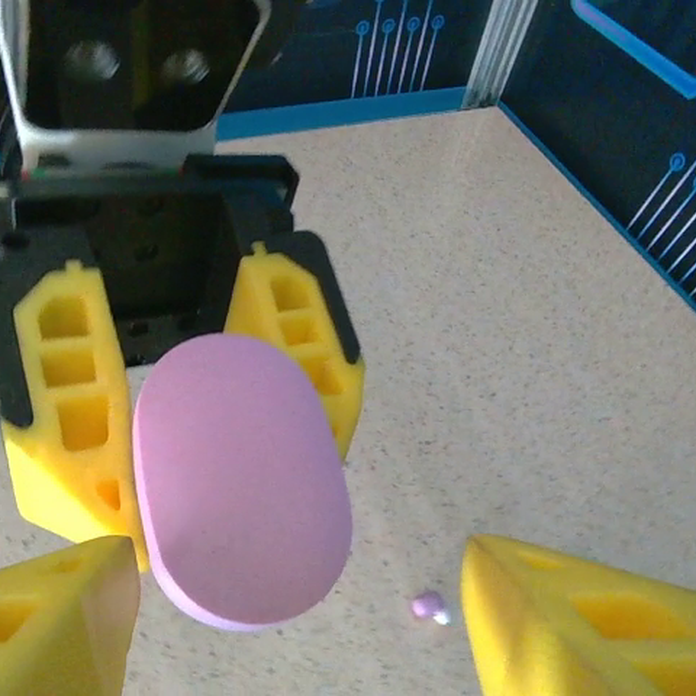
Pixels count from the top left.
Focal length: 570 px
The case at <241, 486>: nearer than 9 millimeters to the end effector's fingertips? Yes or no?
no
